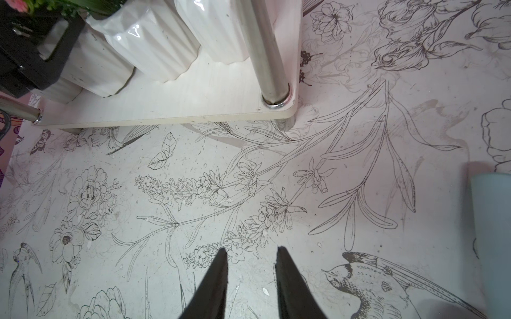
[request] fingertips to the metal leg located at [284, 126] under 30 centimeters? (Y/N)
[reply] Y
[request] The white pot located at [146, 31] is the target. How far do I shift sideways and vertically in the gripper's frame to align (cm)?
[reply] left 10.5 centimeters / up 11.2 centimeters
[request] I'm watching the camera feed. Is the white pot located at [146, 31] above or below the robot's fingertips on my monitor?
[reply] above
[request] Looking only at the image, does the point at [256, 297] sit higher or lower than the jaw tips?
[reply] lower
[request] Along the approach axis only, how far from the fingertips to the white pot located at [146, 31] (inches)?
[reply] 5.8 inches
